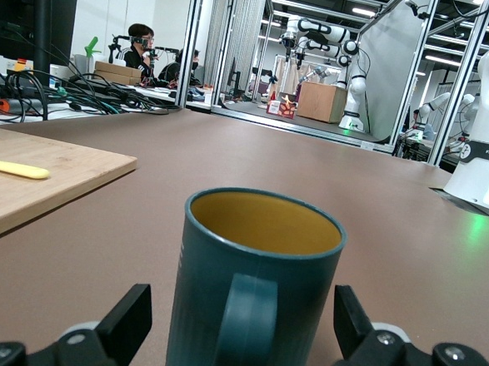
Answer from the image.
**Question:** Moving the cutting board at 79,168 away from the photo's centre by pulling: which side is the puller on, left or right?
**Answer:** left

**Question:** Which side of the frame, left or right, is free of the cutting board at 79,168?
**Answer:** right

